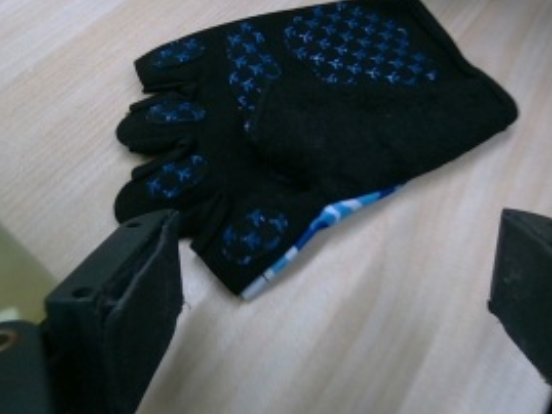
Looking at point (384,19) and point (364,222), the camera sits closer to point (364,222).
The camera sees point (138,363) at a depth of 75 mm.
Seen from the camera, point (169,1) lies at a depth of 177 mm.
